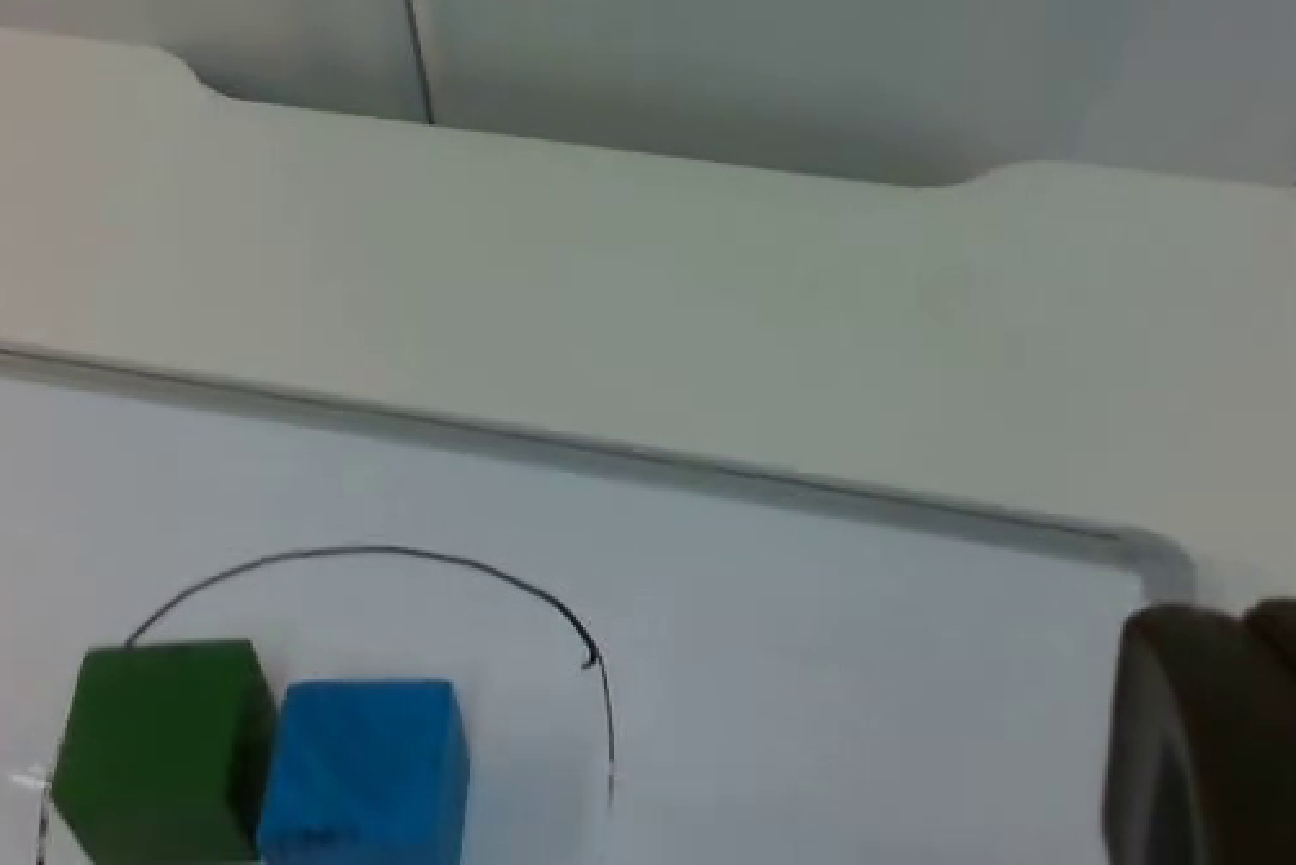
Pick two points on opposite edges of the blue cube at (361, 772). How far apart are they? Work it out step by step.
Actual span ≈ 5.8 cm
Opposite edges: (272, 772), (468, 772)
Span in the image = 468 - 272 = 196 px
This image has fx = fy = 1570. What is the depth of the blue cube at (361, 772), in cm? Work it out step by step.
Distance = focal length × actual span / span in the image = 1570 × 5.8 / 196 = 46.5 cm
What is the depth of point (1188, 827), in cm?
10.1
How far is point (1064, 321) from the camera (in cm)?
62.4
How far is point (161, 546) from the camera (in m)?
0.559
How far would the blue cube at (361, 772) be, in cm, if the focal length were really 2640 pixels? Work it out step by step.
Distance = focal length × actual span / span in the image = 2640 × 5.8 / 196 = 78.1 cm
